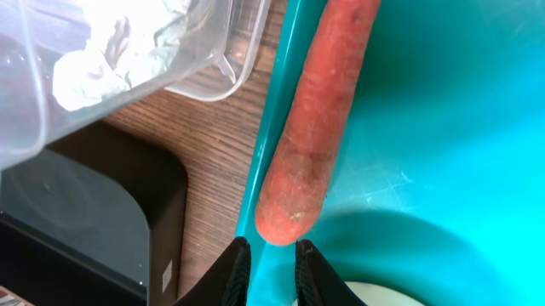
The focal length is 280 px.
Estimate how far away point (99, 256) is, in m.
0.246
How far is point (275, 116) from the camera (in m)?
0.116
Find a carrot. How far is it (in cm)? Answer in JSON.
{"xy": [311, 127], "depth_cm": 10.2}
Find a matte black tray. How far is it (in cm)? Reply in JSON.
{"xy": [86, 213], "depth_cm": 22.1}
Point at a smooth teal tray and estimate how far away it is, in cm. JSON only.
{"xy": [443, 153], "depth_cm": 11.1}
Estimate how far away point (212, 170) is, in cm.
16.1
